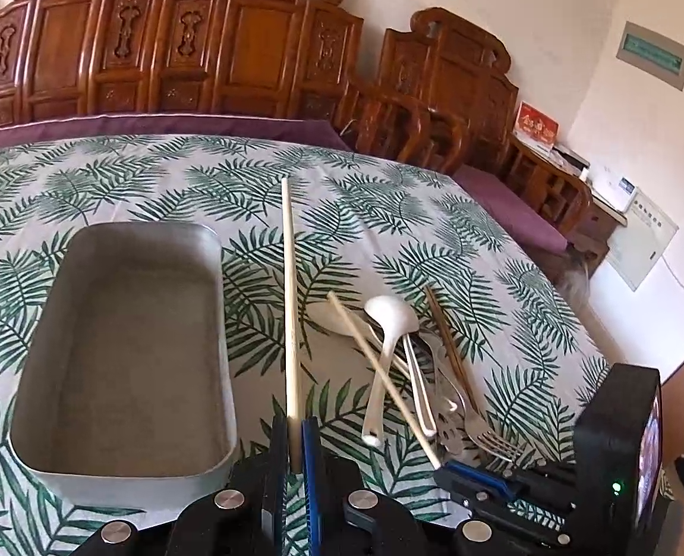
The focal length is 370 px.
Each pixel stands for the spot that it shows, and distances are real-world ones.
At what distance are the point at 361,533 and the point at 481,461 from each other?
229 millimetres

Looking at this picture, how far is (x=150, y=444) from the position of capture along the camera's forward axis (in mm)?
182

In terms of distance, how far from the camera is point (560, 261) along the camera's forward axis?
120.8 cm

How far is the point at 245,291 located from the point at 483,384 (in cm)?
23.6

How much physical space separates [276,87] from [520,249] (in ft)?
3.168

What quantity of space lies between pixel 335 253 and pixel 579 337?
0.387 metres

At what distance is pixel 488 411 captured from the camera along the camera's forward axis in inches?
11.49

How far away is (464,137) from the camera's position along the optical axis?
859 millimetres

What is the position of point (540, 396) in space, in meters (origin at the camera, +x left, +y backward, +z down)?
(-0.214, -0.331, 0.115)

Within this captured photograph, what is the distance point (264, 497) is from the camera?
0.235ft

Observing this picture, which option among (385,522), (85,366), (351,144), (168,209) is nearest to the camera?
(385,522)

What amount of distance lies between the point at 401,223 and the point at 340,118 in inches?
34.38

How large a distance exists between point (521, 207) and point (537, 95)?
0.780 meters

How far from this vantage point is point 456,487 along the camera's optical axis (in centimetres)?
20.2

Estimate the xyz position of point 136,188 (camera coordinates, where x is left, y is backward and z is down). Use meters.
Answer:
(0.252, -0.401, -0.122)

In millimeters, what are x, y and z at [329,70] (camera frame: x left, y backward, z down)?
(21, -1180, -760)

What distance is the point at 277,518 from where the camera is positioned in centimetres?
6.6

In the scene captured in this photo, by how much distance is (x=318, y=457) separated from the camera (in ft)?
0.300

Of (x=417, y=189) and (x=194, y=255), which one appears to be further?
(x=417, y=189)

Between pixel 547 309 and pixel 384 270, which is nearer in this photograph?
pixel 384 270

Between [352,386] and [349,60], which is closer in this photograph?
[352,386]

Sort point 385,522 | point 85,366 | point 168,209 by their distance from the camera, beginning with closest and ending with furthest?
point 385,522 → point 85,366 → point 168,209

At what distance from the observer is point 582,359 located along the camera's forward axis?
42.1 cm
